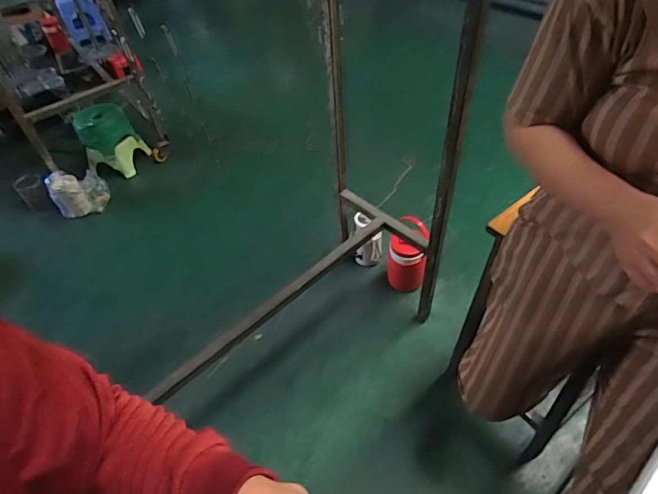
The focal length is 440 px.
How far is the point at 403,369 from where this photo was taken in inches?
53.21

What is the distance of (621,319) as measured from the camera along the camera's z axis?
623mm

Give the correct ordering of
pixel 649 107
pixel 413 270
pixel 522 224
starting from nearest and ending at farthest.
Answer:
pixel 649 107 → pixel 522 224 → pixel 413 270

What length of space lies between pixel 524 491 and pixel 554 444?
5.63 inches

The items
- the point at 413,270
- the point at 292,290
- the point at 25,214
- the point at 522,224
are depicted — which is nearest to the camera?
the point at 522,224

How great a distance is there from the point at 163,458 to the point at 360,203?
111.0 centimetres

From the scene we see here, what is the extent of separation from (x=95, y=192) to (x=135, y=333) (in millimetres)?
594

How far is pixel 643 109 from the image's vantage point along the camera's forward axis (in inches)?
20.12

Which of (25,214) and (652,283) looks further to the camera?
(25,214)

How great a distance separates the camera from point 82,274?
1.84 metres

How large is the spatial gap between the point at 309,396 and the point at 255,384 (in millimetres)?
175

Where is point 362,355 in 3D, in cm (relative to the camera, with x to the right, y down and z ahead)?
(10.6, 34.4, 140.6)

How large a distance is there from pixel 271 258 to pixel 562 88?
160.5 centimetres

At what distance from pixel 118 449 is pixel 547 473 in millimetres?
1135

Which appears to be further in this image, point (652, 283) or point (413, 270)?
point (413, 270)

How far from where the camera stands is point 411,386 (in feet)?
4.26

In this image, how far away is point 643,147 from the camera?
0.52 meters

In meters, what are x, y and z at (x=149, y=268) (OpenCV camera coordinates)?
(-0.787, 0.095, 1.946)

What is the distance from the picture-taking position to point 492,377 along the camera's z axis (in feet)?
2.60

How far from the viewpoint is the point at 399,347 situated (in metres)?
1.43

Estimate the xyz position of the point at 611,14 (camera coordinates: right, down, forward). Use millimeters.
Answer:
(305, -251, 479)

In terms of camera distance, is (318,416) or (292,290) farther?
(318,416)

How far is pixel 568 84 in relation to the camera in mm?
558
